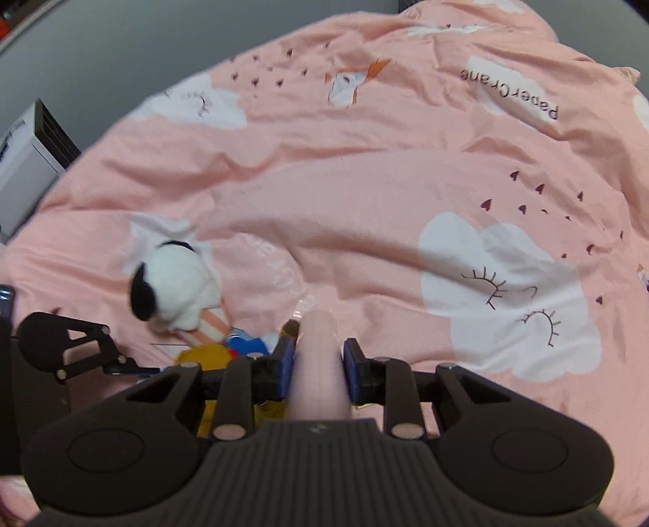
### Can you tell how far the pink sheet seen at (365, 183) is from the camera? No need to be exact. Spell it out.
three hundred seven millimetres

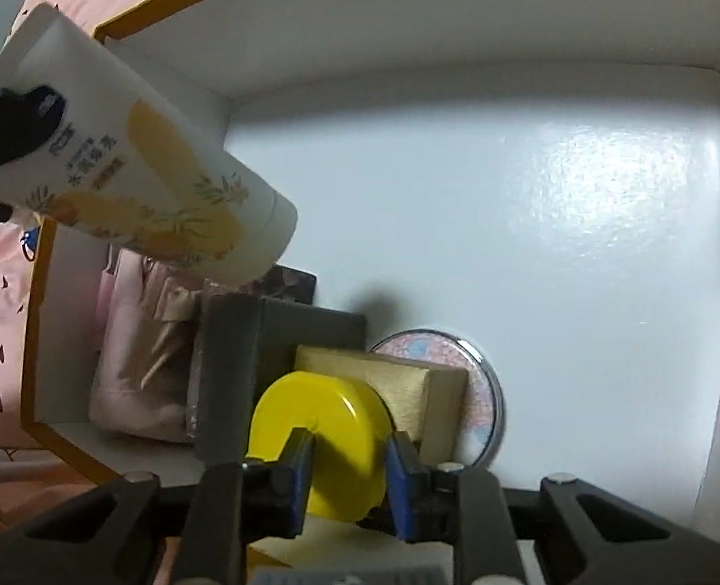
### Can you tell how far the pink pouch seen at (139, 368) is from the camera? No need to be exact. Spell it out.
two hundred thirteen millimetres

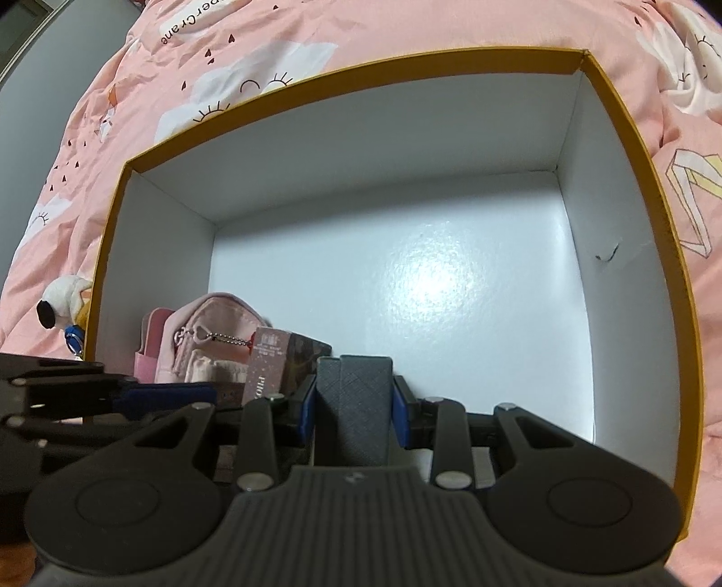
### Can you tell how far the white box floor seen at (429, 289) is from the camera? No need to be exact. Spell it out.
two hundred eighteen millimetres

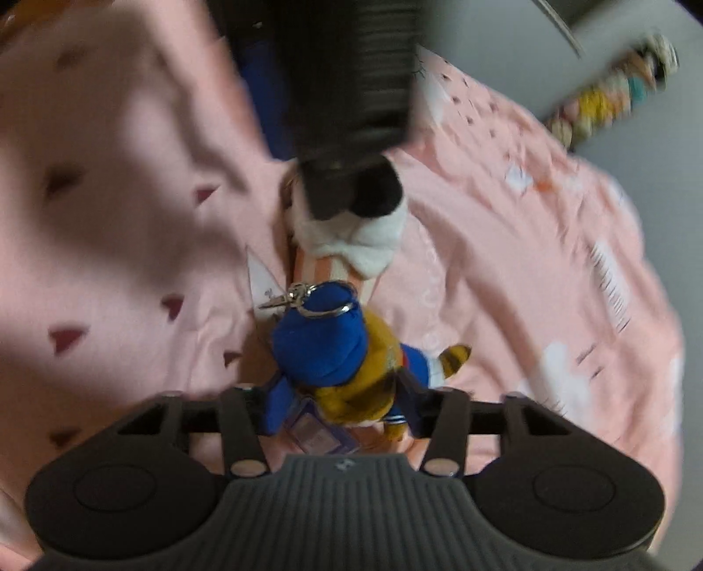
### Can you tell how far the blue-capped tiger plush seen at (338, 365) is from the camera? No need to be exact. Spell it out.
one hundred twenty-two millimetres

